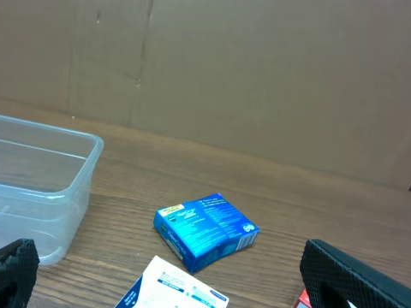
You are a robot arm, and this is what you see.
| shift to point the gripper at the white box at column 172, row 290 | Right: 0.6 cm, then down: 14.2 cm |
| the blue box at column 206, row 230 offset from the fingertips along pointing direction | 19.2 cm |
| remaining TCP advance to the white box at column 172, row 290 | 10.1 cm |
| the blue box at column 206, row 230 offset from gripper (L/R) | Right: 4.7 cm |
